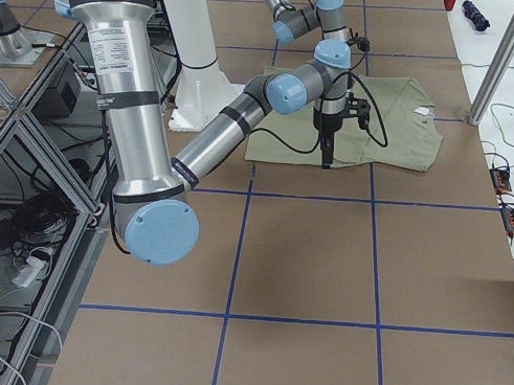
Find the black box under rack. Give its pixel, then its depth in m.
(59, 100), 2.426 m
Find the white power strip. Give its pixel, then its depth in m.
(34, 266), 1.847 m
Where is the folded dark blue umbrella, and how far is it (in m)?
(481, 23), 1.966 m
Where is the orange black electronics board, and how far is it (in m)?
(512, 213), 1.283 m
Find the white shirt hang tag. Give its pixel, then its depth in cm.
(421, 110), 147.3 cm
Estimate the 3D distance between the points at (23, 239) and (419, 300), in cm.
193.6
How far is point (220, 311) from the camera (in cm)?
102.6
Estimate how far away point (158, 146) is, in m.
0.63
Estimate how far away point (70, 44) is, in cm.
183.9
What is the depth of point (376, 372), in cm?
93.6
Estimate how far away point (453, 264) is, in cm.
110.8
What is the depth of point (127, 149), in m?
0.61
